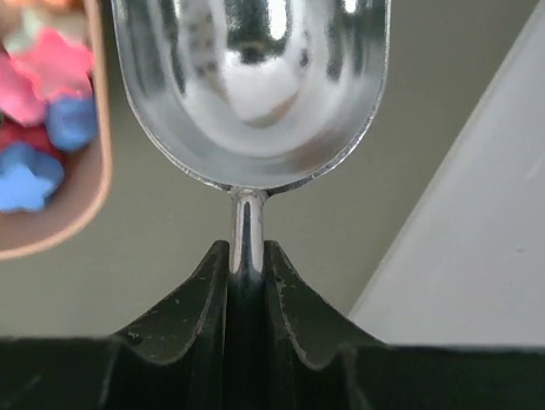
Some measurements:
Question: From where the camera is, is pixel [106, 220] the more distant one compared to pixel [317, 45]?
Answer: yes

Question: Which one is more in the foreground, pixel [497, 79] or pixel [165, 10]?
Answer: pixel [165, 10]

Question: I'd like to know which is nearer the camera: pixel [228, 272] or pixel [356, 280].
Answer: pixel [228, 272]

